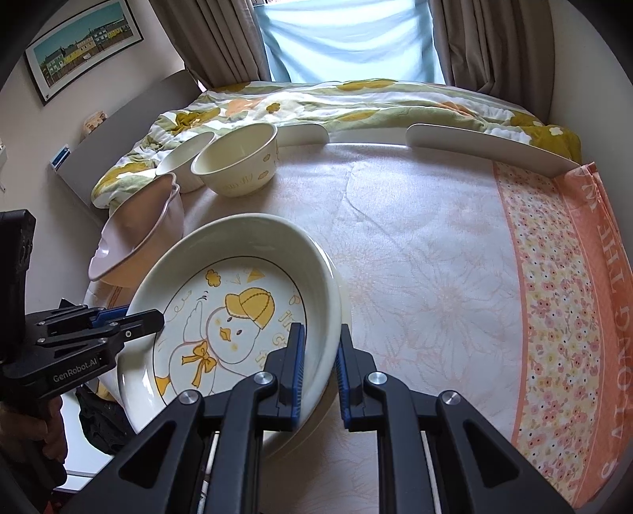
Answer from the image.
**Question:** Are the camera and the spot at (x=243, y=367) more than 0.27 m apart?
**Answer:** No

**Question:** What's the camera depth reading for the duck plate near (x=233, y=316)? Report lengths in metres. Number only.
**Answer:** 0.159

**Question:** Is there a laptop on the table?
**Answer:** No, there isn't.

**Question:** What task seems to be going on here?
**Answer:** A hand-held gripper seems to be picking up or placing dishes on a cloth-covered table.

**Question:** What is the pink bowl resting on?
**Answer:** the cloth-covered table

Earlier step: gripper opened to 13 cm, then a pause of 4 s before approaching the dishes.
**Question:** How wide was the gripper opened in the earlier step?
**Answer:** 13 cm

